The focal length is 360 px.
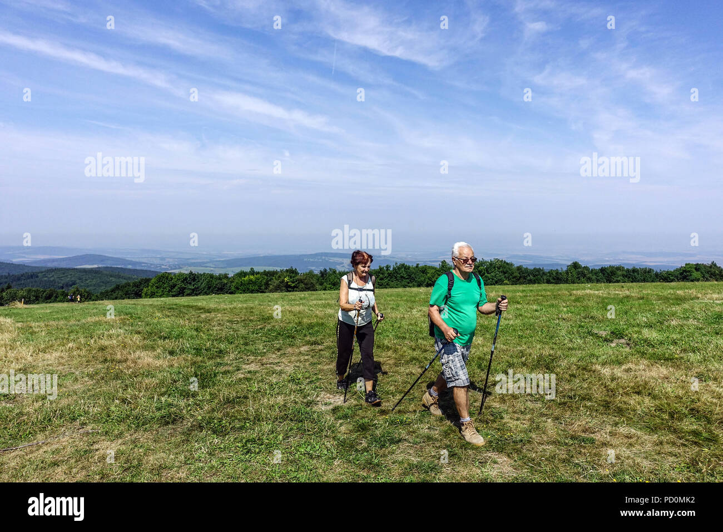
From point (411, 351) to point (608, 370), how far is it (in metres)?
4.95

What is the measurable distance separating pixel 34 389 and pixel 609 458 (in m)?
11.4

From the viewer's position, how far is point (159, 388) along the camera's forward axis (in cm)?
827

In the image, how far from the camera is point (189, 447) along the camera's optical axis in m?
5.69

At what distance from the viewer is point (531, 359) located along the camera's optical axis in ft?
31.3

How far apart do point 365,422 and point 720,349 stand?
29.8 ft

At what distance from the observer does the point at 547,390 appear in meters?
7.63

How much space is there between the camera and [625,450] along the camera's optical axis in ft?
17.3

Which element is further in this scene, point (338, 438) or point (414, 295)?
point (414, 295)

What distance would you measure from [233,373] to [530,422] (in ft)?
23.5

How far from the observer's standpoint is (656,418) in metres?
6.12

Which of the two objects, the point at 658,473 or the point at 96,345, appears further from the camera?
the point at 96,345

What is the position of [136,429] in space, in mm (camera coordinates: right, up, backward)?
(-3956, -2880, -6336)

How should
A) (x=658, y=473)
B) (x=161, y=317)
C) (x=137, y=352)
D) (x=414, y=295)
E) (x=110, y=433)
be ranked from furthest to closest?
(x=414, y=295) → (x=161, y=317) → (x=137, y=352) → (x=110, y=433) → (x=658, y=473)

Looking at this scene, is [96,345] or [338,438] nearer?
[338,438]

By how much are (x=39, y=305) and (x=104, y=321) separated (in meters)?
22.4

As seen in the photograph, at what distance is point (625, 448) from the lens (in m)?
5.30

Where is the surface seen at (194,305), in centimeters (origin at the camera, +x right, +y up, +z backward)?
(-1115, -263, -2412)

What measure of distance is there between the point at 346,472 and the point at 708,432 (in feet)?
18.5

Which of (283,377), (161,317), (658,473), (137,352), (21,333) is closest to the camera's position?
(658,473)

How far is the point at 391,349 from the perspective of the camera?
11406mm

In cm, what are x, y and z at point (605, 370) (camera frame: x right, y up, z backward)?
(558, -239, -825)
